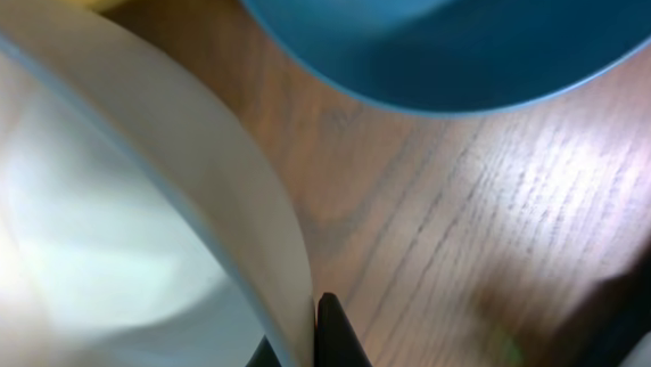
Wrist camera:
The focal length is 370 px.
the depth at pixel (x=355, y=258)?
23.6 centimeters

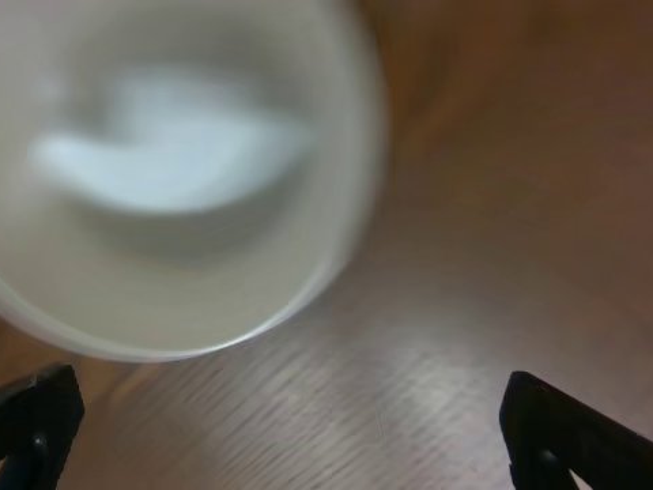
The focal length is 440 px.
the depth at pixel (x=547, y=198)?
17.1 centimeters

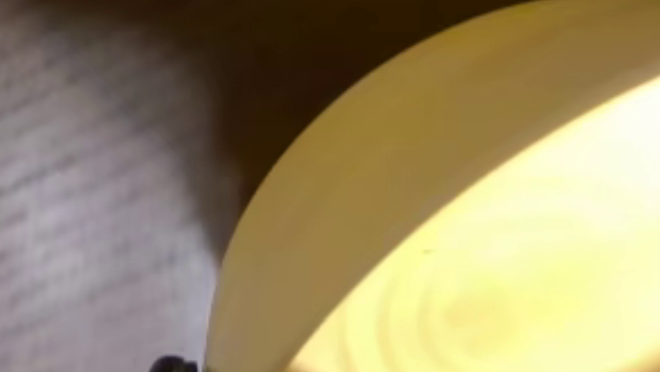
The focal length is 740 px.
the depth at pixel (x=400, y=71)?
11.4 centimeters

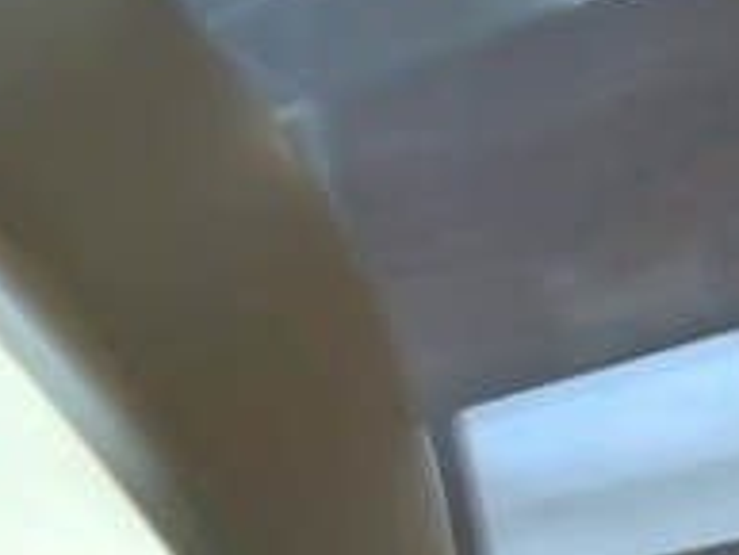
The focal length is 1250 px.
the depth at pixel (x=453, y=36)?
48.6 centimeters

